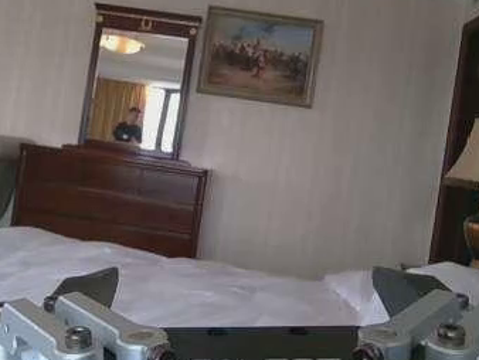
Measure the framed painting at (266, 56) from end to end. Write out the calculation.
Actual span ≈ 76.9 cm
Endpoints: (203, 48), (317, 64)
Apparent span = √((317 − 203)² + (64 − 48)²) = 115 px
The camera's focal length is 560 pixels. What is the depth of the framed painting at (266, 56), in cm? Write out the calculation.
Distance = focal length × actual span ÷ apparent span = 560 × 76.9 ÷ 115 = 374.5 cm
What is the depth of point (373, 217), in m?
3.72
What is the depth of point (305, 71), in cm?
374.6
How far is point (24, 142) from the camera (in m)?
3.37
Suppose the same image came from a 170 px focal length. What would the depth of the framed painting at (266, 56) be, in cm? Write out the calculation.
Distance = focal length × actual span ÷ apparent span = 170 × 76.9 ÷ 115 = 113.7 cm
